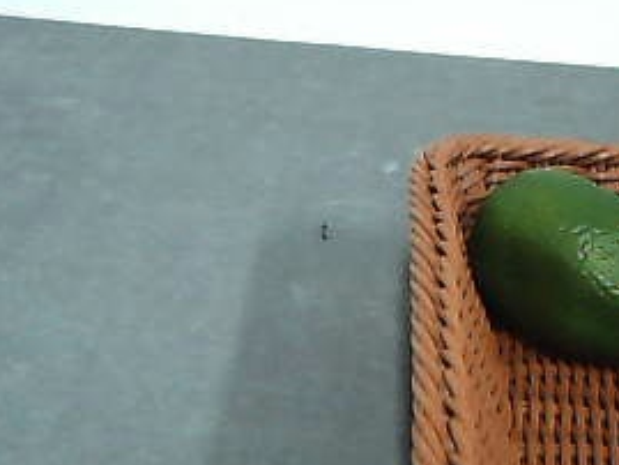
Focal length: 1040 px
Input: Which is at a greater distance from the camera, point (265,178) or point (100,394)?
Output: point (265,178)
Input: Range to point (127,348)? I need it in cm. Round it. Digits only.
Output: 38
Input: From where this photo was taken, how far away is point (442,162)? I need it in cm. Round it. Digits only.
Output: 39
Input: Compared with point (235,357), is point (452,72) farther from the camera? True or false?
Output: true
